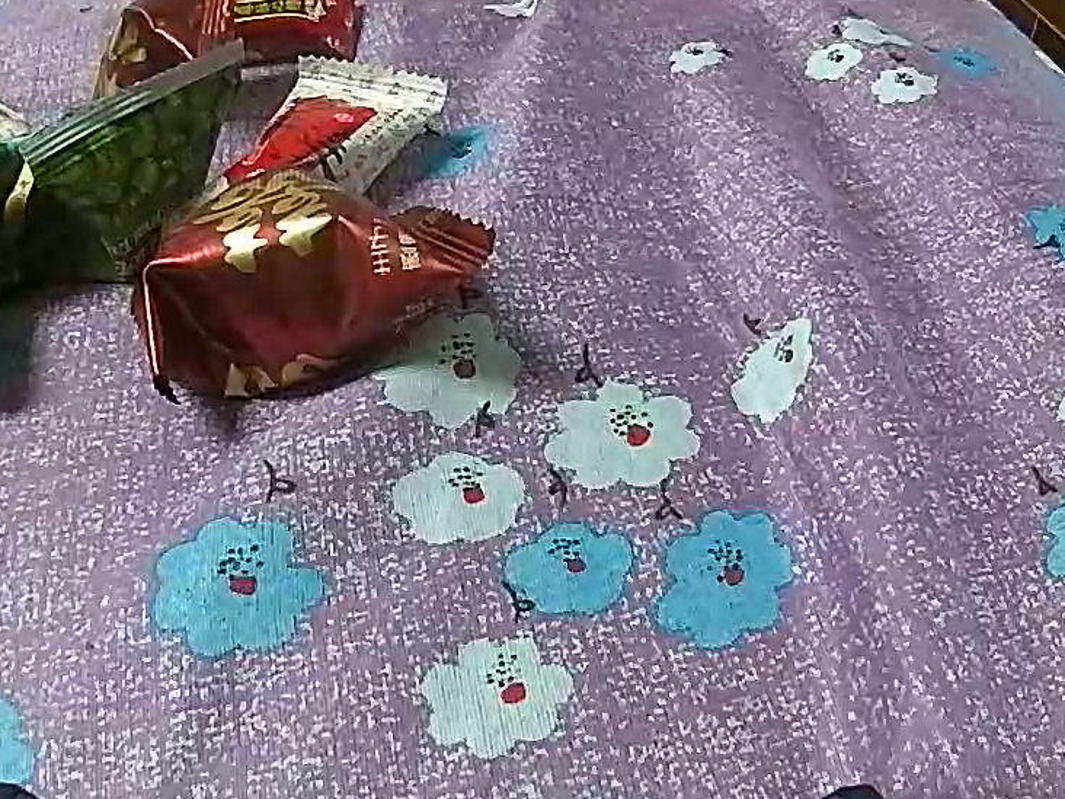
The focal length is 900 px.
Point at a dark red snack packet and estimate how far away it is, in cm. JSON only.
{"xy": [282, 274], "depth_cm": 13.9}
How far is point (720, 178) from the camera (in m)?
0.192
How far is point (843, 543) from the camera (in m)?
0.135
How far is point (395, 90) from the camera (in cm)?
20.1
